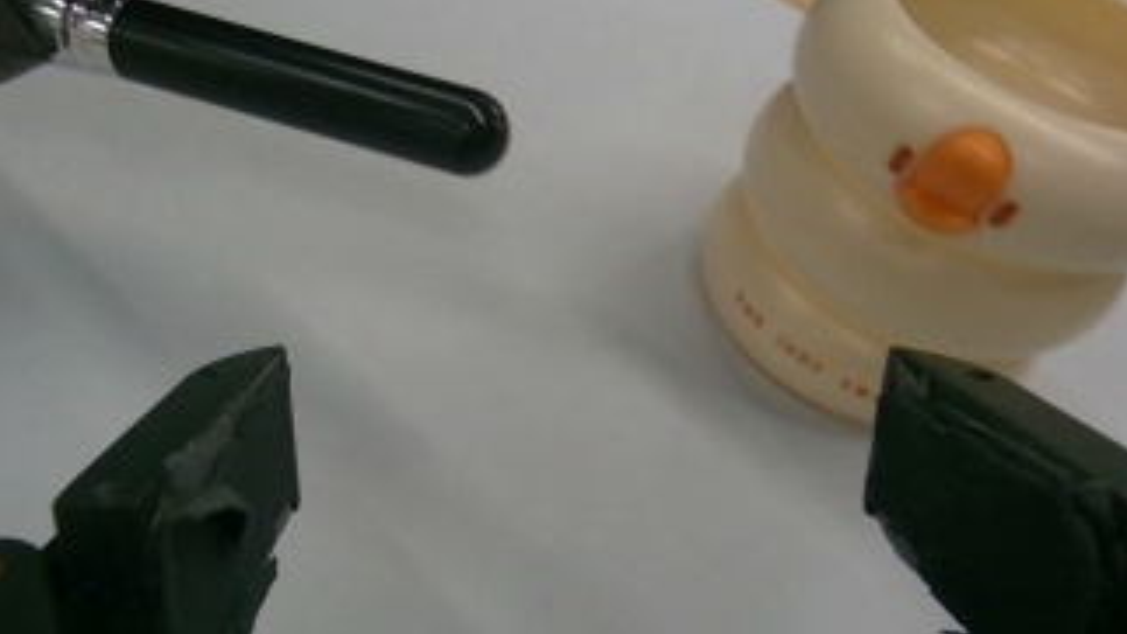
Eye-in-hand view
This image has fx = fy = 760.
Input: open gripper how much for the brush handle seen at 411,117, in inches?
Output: Just about 0.6 inches.
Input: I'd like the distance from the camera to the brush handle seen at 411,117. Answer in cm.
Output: 13.7 centimeters.
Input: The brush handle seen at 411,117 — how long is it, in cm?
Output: close to 8.0 centimeters
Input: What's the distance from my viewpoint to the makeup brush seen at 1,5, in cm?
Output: I'd say 14.1 centimeters.
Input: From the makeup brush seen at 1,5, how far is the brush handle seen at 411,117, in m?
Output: Straight line: 0.080 meters.
